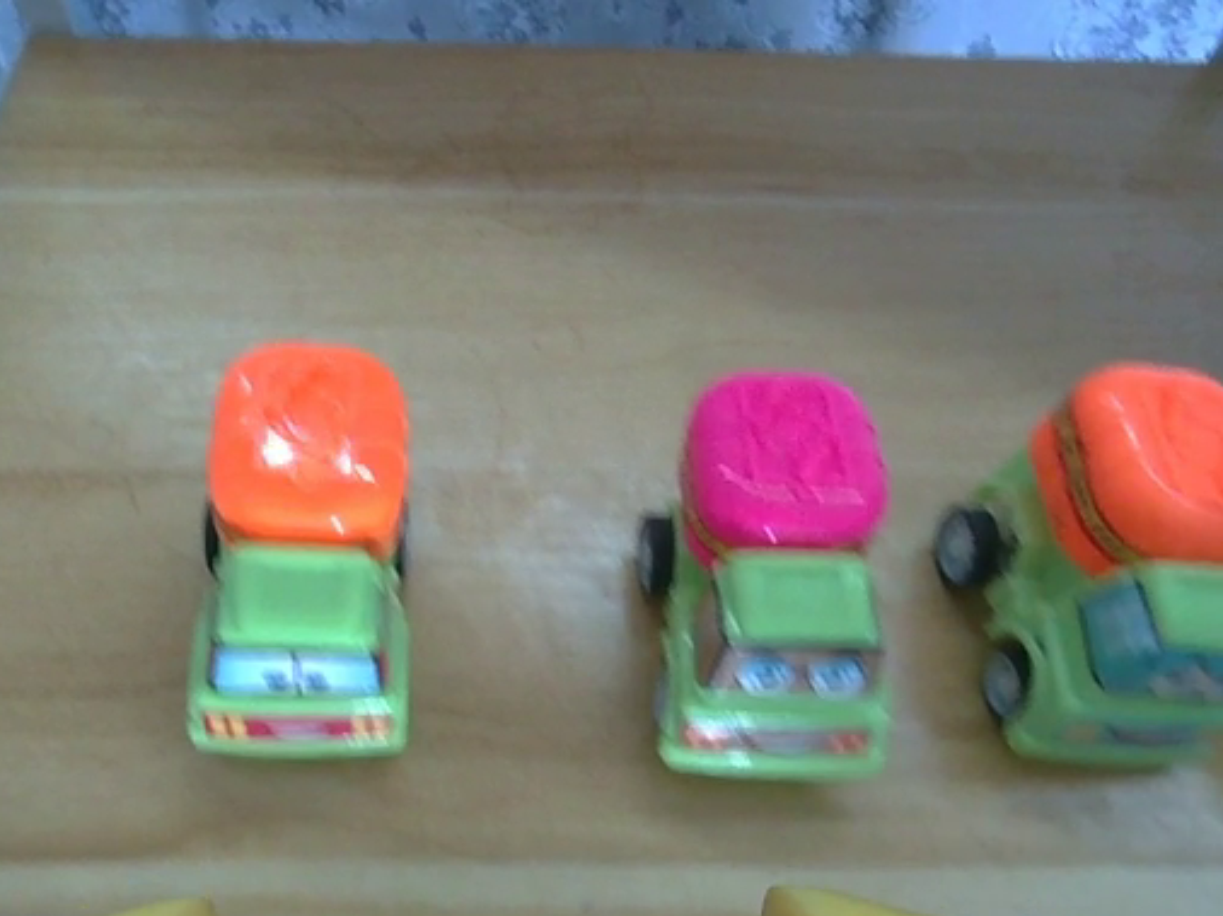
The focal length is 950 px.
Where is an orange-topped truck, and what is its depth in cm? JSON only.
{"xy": [1100, 542], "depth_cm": 12.3}
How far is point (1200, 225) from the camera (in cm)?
19.4
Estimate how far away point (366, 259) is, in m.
0.185
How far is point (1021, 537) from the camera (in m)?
0.137
